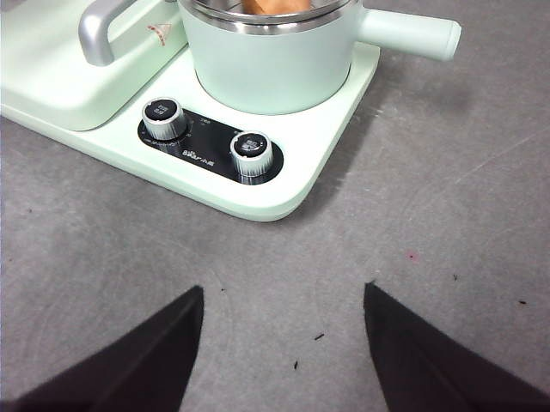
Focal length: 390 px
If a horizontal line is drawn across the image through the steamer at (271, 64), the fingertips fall below it.
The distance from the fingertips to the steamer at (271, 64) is 23 centimetres.
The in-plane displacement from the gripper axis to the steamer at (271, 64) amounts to 1 centimetre to the left and 6 centimetres up.
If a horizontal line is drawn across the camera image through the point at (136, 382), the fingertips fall above it.
